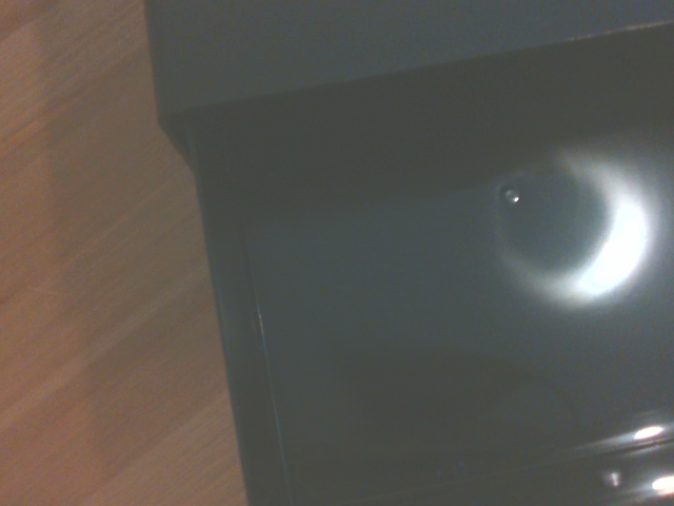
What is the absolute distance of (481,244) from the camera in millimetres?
279

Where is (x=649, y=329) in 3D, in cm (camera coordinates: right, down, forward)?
(13.4, 2.9, 27.3)

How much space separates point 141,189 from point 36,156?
0.171 ft

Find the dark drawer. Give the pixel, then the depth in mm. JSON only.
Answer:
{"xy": [443, 348], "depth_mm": 273}

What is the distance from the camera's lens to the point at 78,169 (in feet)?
0.980

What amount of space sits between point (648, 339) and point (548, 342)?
4.2 centimetres

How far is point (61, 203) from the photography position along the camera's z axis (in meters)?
0.296

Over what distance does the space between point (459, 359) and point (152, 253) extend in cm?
14.5

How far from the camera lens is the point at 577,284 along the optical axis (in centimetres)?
27.7

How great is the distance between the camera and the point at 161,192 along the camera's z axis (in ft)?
0.971

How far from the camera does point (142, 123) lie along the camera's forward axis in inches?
11.90

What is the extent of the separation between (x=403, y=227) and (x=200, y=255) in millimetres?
93

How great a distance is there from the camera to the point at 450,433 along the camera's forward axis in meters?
0.268

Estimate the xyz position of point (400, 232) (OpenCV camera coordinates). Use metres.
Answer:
(0.029, -0.012, 0.281)

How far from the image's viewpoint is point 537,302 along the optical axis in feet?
0.904
